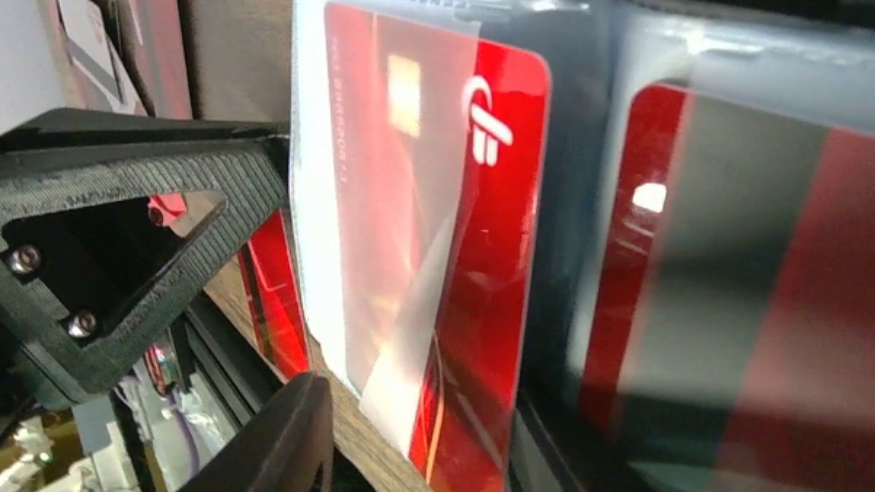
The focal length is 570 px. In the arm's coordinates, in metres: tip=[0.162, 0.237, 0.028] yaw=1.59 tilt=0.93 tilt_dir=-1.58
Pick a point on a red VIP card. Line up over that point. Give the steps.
Red VIP card: at (731, 367)
Spot straight below the gripper: (436, 394)
Gap right in the picture ≈ 0.041 m
Gap up in the picture ≈ 0.030 m
Picture right, in the arm's axes = (cos(yaw), sin(yaw)) = (cos(1.59), sin(1.59)) = (-0.019, 1.000)
Picture up, in the arm's axes = (-sin(yaw), cos(yaw)) = (-1.000, -0.019)
Move = gap right × picture right + gap up × picture up = 0.041 × (-0.019, 1.000) + 0.030 × (-1.000, -0.019) = (-0.031, 0.040) m
Target = tip + move = (0.162, 0.237) + (-0.031, 0.040) = (0.131, 0.277) m
Distance to move = √((-0.031)² + 0.040²) = 0.051 m
Lined up before the move (within 0.02 m)? 0.051 ≥ 0.02, so no
